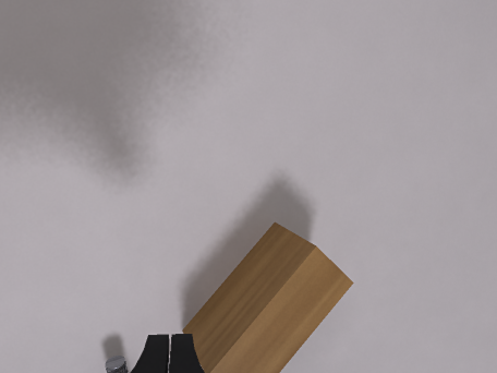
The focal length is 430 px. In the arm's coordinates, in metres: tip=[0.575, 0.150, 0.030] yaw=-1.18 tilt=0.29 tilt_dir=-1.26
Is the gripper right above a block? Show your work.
Block: pixel (265, 312)
Where the gripper would land: (134, 265)
Gap right in the picture ≈ 0.039 m
Gap up in the picture ≈ -0.012 m
Picture right, in the arm's axes = (cos(yaw), sin(yaw)) = (cos(-1.18), sin(-1.18)) = (0.381, -0.925)
Picture up, in the arm's axes = (-sin(yaw), cos(yaw)) = (0.925, 0.381)
Move = gap right × picture right + gap up × picture up = 0.039 × (0.381, -0.925) + (-0.012) × (0.925, 0.381) = (0.004, -0.041) m
Goal = tip + move = (0.575, 0.150) + (0.004, -0.041) = (0.579, 0.109) m
Length of the move = √(0.004² + (-0.041)²) = 0.041 m
Lined up (within 0.02 m)? 0.041 ≥ 0.02, so no
